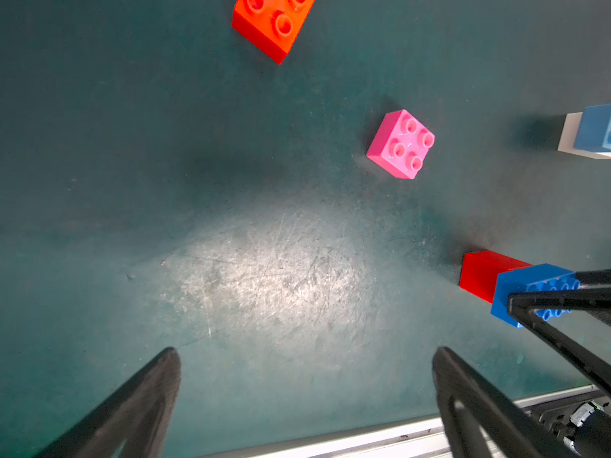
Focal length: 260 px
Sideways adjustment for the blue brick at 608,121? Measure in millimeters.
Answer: right: 239
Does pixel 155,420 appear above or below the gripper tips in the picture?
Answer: below
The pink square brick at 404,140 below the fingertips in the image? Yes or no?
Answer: no
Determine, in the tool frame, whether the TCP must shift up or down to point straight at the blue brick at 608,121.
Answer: up
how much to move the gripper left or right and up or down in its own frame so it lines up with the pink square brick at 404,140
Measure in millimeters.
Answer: right: 64 and up: 58
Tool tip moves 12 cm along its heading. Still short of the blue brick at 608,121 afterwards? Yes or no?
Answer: yes
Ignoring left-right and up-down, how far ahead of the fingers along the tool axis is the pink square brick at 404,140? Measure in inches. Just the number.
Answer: 4.3
